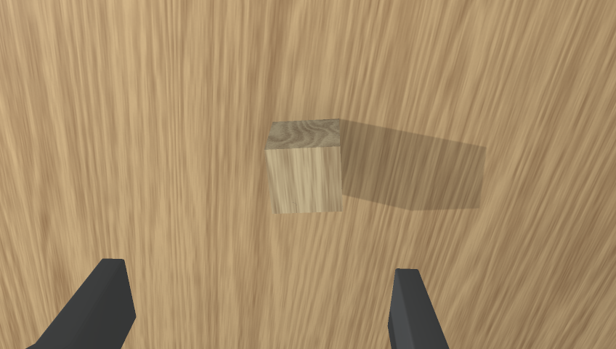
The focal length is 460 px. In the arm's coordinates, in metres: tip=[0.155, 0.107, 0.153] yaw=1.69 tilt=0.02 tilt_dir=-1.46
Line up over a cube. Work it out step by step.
Cube: at (304, 166)
Spot straight below the gripper: (282, 182)
Error right in the image ≈ 0.008 m
Error up in the image ≈ 0.006 m
Image right, in the arm's axes = (cos(yaw), sin(yaw)) = (cos(1.69), sin(1.69)) = (-0.119, 0.993)
Image up, in the arm's axes = (-sin(yaw), cos(yaw)) = (-0.993, -0.119)
Move = error right × image right + error up × image up = 0.008 × (-0.119, 0.993) + 0.006 × (-0.993, -0.119) = (-0.007, 0.007) m
New position = tip + move = (0.155, 0.107) + (-0.007, 0.007) = (0.148, 0.114) m
Length of the move = √((-0.007)² + 0.007²) = 0.010 m
Lined up already (within 0.02 m)? 0.010 < 0.02, so yes
